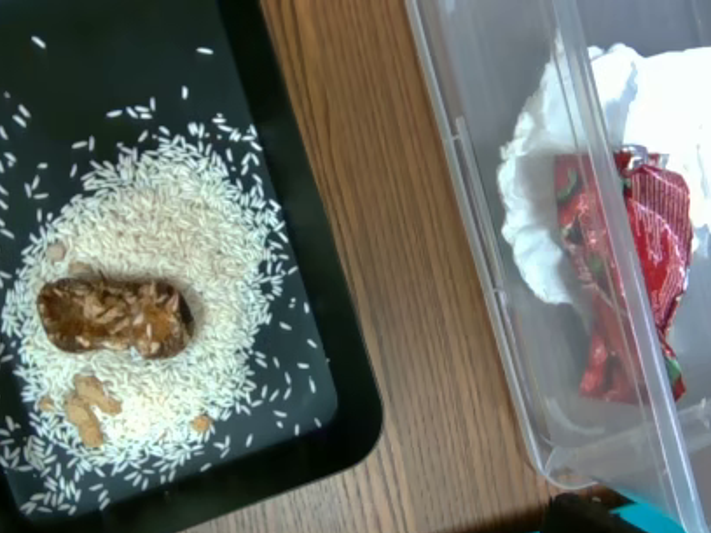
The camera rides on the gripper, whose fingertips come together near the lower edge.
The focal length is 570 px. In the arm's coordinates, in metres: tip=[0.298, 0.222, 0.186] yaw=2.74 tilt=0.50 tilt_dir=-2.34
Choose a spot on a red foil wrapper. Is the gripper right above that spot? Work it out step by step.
Red foil wrapper: pixel (657, 193)
Going straight down, the gripper lands at: (194, 386)
Error right in the image ≈ 0.208 m
Error up in the image ≈ 0.095 m
Image right, in the arm's axes = (cos(yaw), sin(yaw)) = (cos(2.74), sin(2.74)) = (-0.920, 0.391)
Image up, in the arm's axes = (-sin(yaw), cos(yaw)) = (-0.391, -0.920)
Move = error right × image right + error up × image up = 0.208 × (-0.920, 0.391) + 0.095 × (-0.391, -0.920) = (-0.229, -0.006) m
Goal = tip + move = (0.298, 0.222) + (-0.229, -0.006) = (0.069, 0.216) m
Length of the move = √((-0.229)² + (-0.006)²) = 0.229 m
Lined up (within 0.02 m)? 0.229 ≥ 0.02, so no
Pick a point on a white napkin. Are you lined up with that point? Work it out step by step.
White napkin: pixel (699, 103)
Going straight down, the gripper lands at: (194, 386)
Error right in the image ≈ 0.258 m
Error up in the image ≈ 0.150 m
Image right, in the arm's axes = (cos(yaw), sin(yaw)) = (cos(2.74), sin(2.74)) = (-0.920, 0.391)
Image up, in the arm's axes = (-sin(yaw), cos(yaw)) = (-0.391, -0.920)
Move = error right × image right + error up × image up = 0.258 × (-0.920, 0.391) + 0.150 × (-0.391, -0.920) = (-0.296, -0.037) m
Goal = tip + move = (0.298, 0.222) + (-0.296, -0.037) = (0.002, 0.185) m
Length of the move = √((-0.296)² + (-0.037)²) = 0.298 m
Lined up (within 0.02 m)? 0.298 ≥ 0.02, so no
